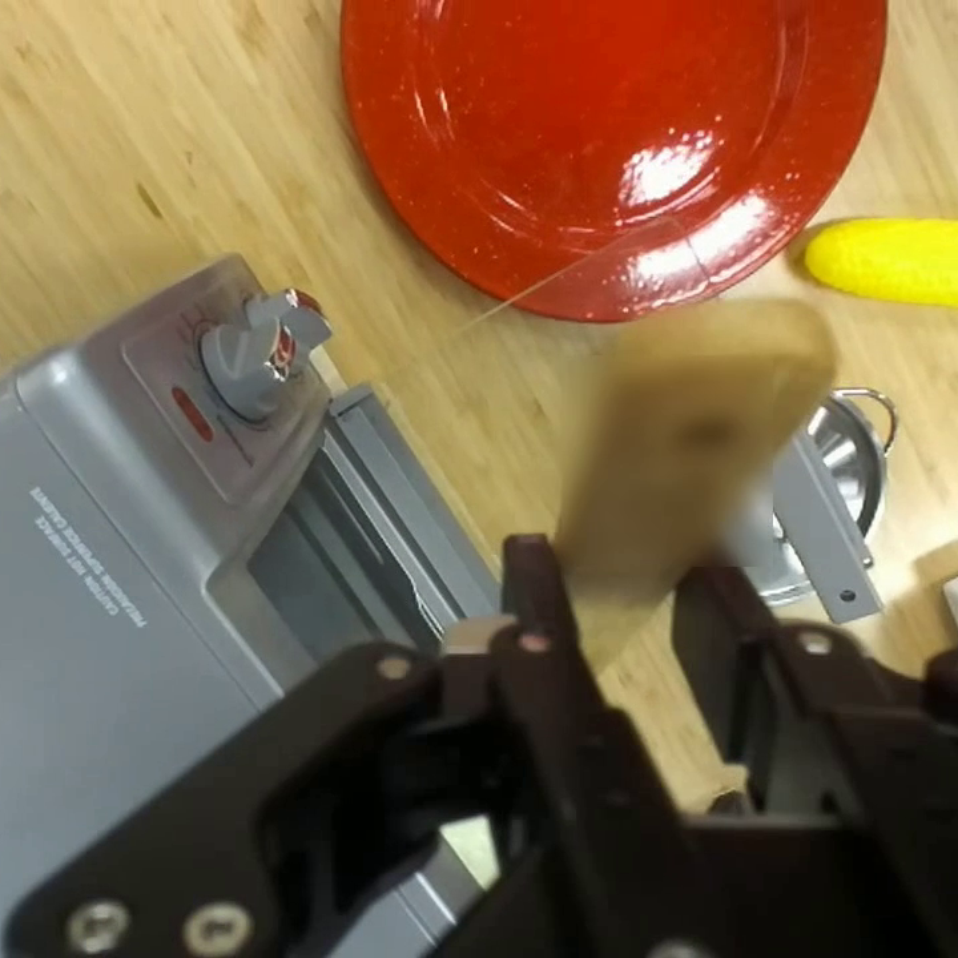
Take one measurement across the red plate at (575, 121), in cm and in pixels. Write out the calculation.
True size ≈ 23.6 cm
Edges: (367, 160), (848, 160)
Apparent size = 848 - 367 = 481 px
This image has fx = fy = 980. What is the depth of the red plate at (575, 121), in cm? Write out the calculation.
Distance = focal length * true size / apparent size = 980 * 23.6 / 481 = 48.1 cm
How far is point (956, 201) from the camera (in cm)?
51.3
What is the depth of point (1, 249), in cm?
49.6
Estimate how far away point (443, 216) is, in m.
0.48
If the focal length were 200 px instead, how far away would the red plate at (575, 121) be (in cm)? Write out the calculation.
Distance = focal length * true size / apparent size = 200 * 23.6 / 481 = 9.8 cm
